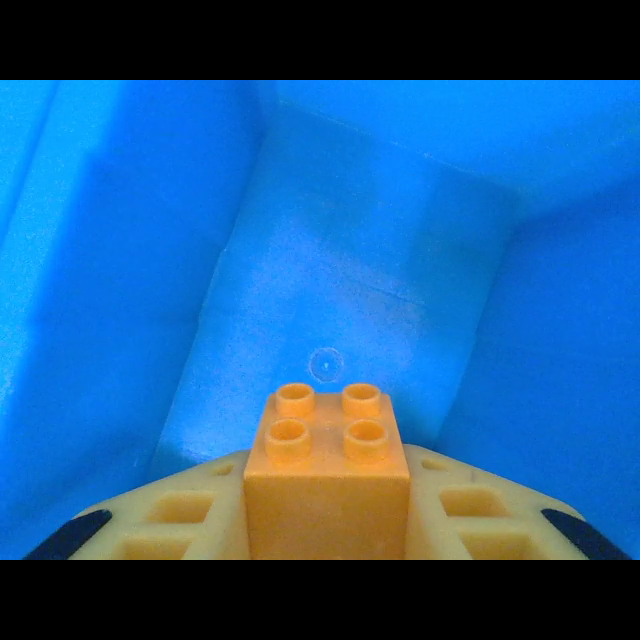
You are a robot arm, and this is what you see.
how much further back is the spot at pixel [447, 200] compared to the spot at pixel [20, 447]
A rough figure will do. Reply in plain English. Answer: The spot at pixel [447, 200] sits 103 millimeters further back.
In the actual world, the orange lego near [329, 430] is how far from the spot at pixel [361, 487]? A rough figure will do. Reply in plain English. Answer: That's roughly 16 millimeters.
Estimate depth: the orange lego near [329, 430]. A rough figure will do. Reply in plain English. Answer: The depth is 84 millimeters.
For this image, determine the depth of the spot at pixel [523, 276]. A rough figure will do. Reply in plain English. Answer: About 173 millimeters.
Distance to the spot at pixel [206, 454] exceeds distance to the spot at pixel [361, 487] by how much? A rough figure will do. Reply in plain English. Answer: Something like 111 millimeters.
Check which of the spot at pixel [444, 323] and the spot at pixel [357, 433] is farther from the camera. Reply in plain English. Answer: Probably the spot at pixel [444, 323].
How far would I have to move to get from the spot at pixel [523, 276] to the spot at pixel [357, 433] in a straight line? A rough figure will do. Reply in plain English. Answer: Best guess: 132 millimeters.
